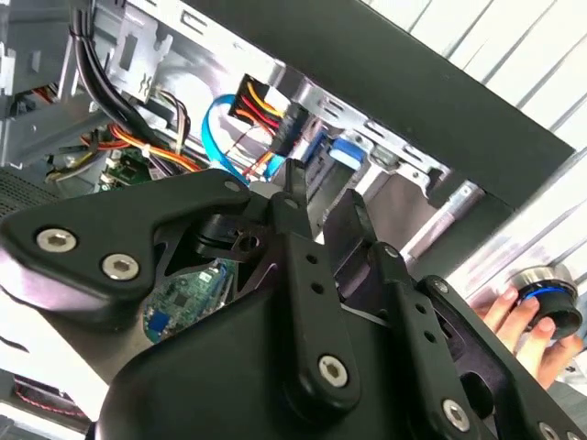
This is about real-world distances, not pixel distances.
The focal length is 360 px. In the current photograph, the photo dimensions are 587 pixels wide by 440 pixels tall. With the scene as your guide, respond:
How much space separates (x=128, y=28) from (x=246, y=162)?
0.153 m

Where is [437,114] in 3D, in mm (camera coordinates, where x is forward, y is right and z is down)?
(156, 63, -45)

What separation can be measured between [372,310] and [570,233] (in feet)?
1.210

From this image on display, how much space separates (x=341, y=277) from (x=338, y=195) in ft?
0.267

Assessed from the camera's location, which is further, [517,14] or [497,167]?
[517,14]

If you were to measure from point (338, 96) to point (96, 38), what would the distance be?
26.5 centimetres

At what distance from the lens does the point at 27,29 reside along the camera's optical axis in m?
0.242

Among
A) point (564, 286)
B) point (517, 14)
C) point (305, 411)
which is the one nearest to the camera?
point (305, 411)

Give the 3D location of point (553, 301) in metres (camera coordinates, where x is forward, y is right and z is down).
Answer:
(0.365, 0.265, 0.085)

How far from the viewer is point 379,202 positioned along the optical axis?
0.340 m

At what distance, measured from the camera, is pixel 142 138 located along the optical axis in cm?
26.0

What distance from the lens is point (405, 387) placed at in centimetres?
7.5

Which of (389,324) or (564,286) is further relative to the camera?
(564,286)

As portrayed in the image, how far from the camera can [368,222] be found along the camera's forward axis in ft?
0.464

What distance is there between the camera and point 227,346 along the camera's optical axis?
0.067 metres

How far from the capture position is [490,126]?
15.6 centimetres

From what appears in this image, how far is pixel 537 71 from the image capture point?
302 millimetres

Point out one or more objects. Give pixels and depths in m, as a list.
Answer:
- black knob (546, 297): 0.371 m
